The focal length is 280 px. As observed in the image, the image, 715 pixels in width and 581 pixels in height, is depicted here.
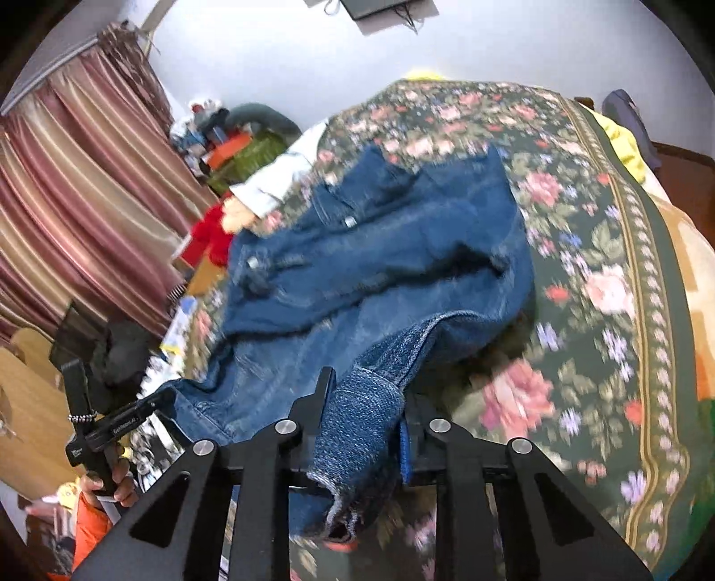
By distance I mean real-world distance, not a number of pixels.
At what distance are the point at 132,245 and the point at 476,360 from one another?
1.93 meters

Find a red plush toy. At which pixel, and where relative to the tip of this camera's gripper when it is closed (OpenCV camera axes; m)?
[208,236], offset (-0.434, -0.222, 0.553)

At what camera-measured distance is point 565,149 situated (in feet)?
0.91

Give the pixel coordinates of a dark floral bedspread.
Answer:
(603,267)

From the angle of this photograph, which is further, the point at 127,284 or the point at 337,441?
the point at 127,284

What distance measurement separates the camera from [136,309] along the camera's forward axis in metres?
1.32

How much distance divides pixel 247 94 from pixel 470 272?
76.98 inches

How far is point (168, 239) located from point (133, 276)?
14.29 inches

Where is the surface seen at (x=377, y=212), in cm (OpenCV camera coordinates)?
(2.6, -13.2, 39.3)

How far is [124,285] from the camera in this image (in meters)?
1.22

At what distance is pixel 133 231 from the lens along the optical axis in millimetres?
1279

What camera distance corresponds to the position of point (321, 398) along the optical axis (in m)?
0.09

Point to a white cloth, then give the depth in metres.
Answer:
(276, 179), 0.719 metres

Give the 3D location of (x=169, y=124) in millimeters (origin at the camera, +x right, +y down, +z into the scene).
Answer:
(-1480, -1367, 1398)

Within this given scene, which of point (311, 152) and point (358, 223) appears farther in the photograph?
point (311, 152)

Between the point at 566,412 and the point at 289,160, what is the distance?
89.0cm

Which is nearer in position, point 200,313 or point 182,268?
point 200,313

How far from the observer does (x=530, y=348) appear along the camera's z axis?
0.16 metres

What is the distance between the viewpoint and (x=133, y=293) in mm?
1271

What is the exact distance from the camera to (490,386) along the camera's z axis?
15.1 centimetres
